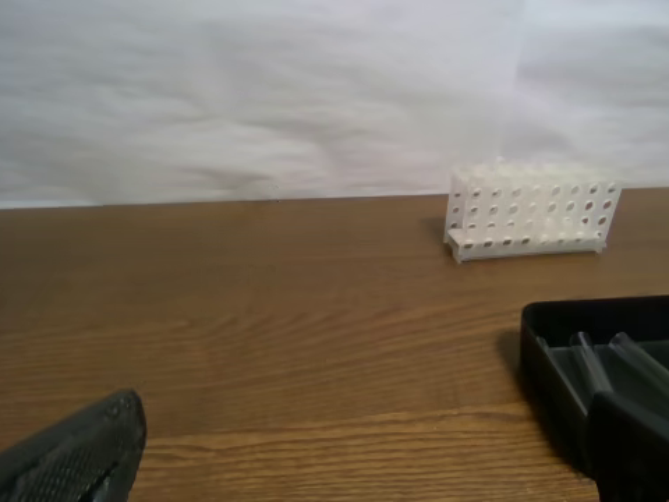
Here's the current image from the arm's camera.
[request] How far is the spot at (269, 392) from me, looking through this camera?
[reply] The spot at (269, 392) sits about 0.330 metres away.
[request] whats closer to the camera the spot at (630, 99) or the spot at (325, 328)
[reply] The spot at (325, 328), I think.
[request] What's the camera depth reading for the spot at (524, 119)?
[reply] Somewhere near 0.604 metres.
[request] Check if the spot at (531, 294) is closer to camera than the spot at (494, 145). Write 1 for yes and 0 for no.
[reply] 1
